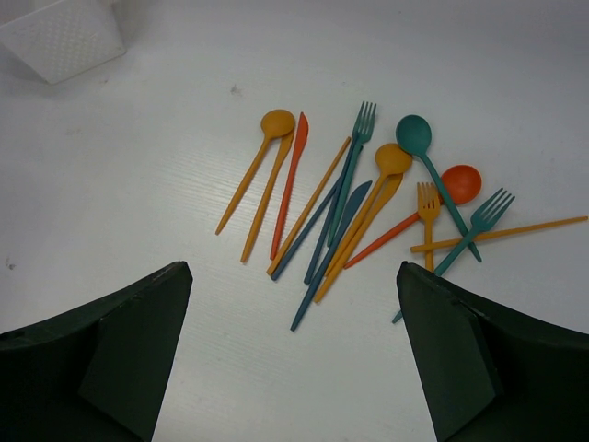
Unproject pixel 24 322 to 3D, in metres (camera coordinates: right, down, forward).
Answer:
(-0.312, 0.121, 0.419)

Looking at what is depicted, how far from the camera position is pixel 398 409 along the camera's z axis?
1.133 ft

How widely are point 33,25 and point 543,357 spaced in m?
0.573

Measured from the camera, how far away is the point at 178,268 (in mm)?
136

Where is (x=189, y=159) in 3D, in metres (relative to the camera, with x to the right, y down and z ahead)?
(-0.128, -0.075, 0.453)

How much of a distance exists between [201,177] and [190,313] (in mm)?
162

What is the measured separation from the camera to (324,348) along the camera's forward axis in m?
0.370

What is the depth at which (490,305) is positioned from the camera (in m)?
0.094

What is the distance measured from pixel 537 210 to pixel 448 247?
0.337 ft

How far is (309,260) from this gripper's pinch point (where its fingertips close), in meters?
0.251

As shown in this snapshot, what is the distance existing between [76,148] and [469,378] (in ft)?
1.739

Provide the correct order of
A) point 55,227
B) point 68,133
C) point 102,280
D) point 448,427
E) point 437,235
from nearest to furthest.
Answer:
point 448,427 < point 437,235 < point 102,280 < point 55,227 < point 68,133

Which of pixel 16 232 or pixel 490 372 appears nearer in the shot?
pixel 490 372

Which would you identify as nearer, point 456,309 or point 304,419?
point 456,309

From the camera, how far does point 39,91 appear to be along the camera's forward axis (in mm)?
517

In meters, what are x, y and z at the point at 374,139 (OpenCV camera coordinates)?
(0.098, -0.094, 0.429)

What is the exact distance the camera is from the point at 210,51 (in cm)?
49.7

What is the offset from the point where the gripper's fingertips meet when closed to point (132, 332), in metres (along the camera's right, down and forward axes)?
(-0.043, 0.010, -0.052)

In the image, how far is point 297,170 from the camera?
0.430 m

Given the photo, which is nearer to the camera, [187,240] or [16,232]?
[187,240]

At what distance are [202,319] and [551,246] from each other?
374 millimetres

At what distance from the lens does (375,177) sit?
16.36 inches

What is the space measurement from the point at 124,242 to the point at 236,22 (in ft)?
1.103

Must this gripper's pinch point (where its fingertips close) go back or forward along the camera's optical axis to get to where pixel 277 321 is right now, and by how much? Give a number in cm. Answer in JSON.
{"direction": "forward", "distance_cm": 23.4}

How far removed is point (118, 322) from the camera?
0.090m

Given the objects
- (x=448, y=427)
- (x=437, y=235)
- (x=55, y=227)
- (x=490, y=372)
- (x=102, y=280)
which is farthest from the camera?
(x=55, y=227)

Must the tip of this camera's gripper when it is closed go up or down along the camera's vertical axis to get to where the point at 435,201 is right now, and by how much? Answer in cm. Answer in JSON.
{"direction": "up", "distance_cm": 4.0}
